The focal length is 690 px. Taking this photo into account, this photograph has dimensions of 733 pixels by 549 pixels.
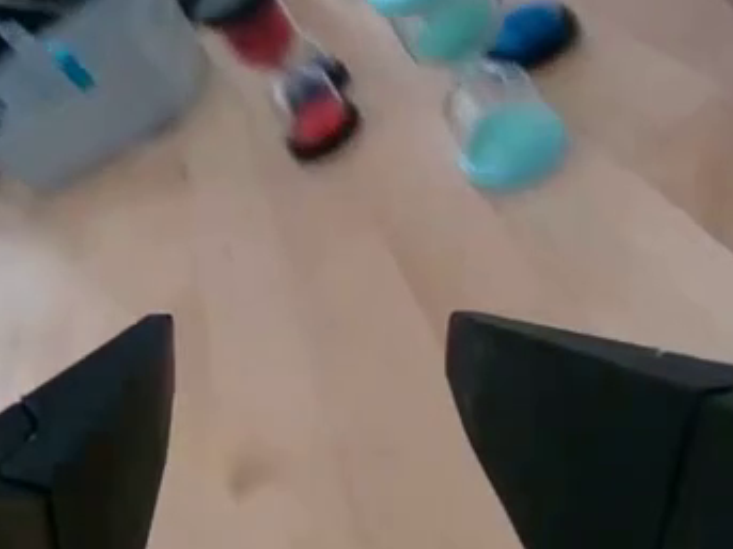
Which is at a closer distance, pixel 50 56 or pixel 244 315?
pixel 244 315

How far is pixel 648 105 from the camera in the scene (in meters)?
0.294

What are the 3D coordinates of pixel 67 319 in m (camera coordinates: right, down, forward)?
(-0.182, 0.028, 0.404)

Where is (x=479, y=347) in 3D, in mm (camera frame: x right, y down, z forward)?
(15, 10, 99)

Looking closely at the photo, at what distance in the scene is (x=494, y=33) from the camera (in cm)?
26.3

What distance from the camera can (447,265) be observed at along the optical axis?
28.8cm

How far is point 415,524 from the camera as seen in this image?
22.4cm

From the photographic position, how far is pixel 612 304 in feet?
0.797

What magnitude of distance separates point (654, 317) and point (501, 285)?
0.178ft

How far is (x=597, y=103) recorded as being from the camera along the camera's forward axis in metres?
0.308

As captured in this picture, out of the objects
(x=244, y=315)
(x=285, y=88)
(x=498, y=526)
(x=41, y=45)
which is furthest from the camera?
(x=41, y=45)

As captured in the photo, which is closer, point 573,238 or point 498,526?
point 498,526

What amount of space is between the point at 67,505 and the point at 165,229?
1.224ft

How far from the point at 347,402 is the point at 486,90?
0.444 ft

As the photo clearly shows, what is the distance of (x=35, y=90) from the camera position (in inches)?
22.71

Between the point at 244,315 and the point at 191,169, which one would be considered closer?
the point at 244,315

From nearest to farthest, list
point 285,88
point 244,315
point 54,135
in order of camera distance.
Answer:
point 244,315 → point 285,88 → point 54,135

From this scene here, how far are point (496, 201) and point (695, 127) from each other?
75 millimetres

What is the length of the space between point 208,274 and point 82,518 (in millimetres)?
305

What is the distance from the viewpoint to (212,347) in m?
0.323

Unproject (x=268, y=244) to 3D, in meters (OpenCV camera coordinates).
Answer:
(-0.051, -0.015, 0.354)

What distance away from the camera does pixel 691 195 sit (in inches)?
10.08

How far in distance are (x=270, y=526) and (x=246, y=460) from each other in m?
0.032
